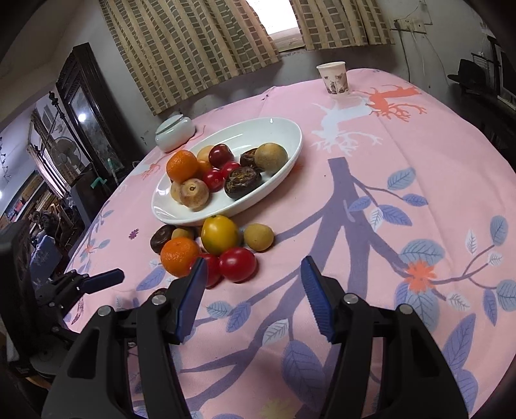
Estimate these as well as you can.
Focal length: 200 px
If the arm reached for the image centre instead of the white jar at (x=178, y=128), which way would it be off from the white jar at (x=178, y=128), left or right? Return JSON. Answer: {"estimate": "right"}
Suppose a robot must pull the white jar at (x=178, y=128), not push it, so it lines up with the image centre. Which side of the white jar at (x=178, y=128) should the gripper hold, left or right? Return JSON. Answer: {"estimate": "right"}
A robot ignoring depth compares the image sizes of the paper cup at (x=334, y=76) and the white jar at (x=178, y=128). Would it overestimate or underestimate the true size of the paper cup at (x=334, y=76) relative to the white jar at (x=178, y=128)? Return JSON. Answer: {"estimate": "overestimate"}
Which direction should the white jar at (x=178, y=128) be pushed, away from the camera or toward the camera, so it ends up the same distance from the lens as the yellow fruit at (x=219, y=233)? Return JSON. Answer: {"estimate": "toward the camera"}
